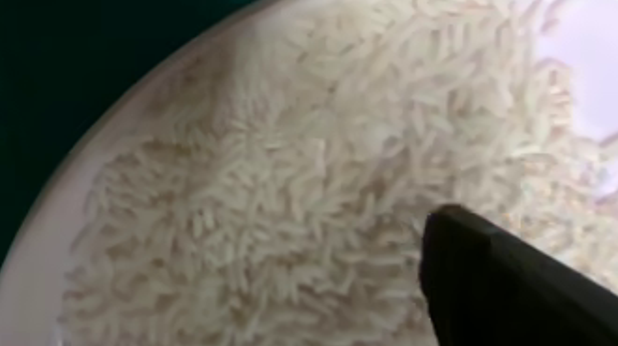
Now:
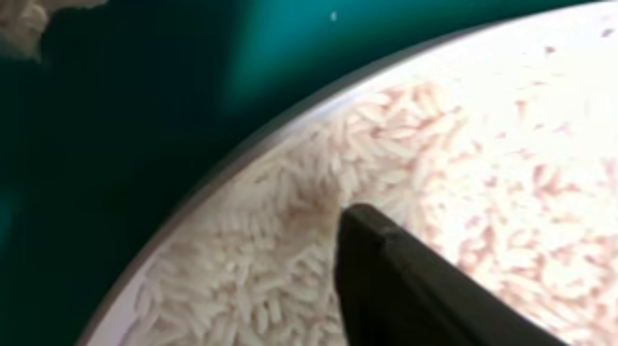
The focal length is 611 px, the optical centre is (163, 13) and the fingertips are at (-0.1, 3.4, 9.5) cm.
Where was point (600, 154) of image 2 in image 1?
[508, 82]
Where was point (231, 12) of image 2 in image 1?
out of view
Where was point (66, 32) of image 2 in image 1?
out of view
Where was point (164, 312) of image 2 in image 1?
[110, 218]
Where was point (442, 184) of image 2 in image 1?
[363, 106]
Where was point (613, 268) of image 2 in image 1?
[519, 187]
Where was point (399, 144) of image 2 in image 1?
[322, 68]
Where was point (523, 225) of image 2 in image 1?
[437, 146]
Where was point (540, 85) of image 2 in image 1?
[453, 16]
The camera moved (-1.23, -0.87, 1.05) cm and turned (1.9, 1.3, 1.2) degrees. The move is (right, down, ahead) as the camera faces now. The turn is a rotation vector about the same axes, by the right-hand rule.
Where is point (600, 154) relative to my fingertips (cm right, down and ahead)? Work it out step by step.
Same point in image 1: (508, 82)
Lens distortion: small
Corrected for the turn = (508, 82) rotated by (-1.9, -1.3, -1.2) degrees = (493, 95)
Shift in x = 493 - 600 = -107 px
Pixels from centre = 493 - 163 = 330 px
Depth = (focal length * move right - pixels from centre * move ahead) / shift = (611 * (-1.23) - 330 * 1.05) / (-107) = (-751.53 - 346.5) / (-107) = -1098.03 / (-107) = 10.3 cm
Right of the camera = (x - centre x) * depth / focal length = (600 - 163) * 10.3 / 611 = 7.4 cm
Down from the camera = (y - centre y) * depth / focal length = (154 - 13) * 10.3 / 611 = 2.4 cm
From the fingertips = (right, down, depth) - fingertips = (7.4, 2.4, 10.3) - (-0.1, 3.4, 9.5) = (7.5, -1.0, 0.8) cm
Between the fingers? no
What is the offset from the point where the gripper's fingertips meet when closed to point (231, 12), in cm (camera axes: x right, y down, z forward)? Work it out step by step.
Same point in image 1: out of view, so can't triangulate
Estimated depth ~ 9.9 cm
Right of the camera = (x - centre x) * depth / focal length = (231 - 163) * 9.9 / 611 = 1.1 cm
Down from the camera = (y - centre y) * depth / focal length = (12 - 13) * 9.9 / 611 = 0.0 cm
From the fingertips = (right, down, depth) - fingertips = (1.1, 0.0, 9.9) - (-0.1, 3.4, 9.5) = (1.2, -3.4, 0.4) cm
Between the fingers? no
